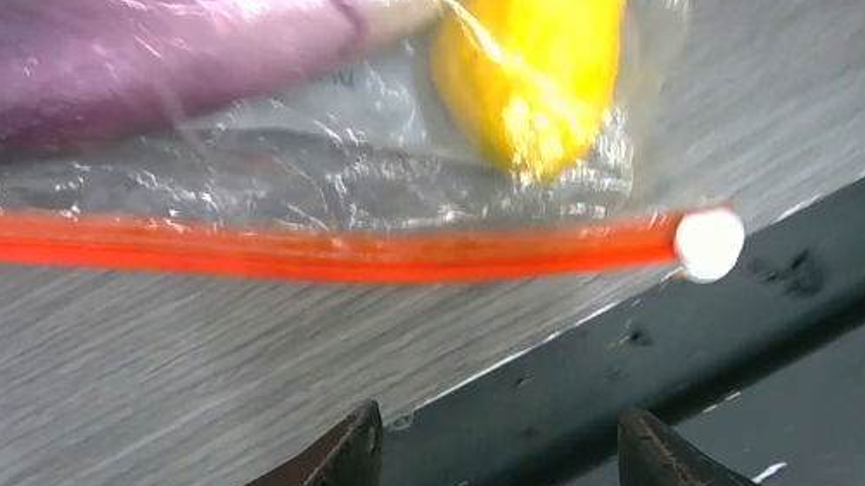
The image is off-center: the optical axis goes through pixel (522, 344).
How far and in which direction is the purple eggplant from the gripper's fingertips? Give it as x, y, z in centimeters using camera axes x right, y down, z forward.
(-8.3, -8.3, -0.7)
How far and in which direction is the food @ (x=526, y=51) from the gripper's fingertips? Give it as x, y, z in centimeters using camera axes x right, y down, z forward.
(0.4, -8.6, 0.6)
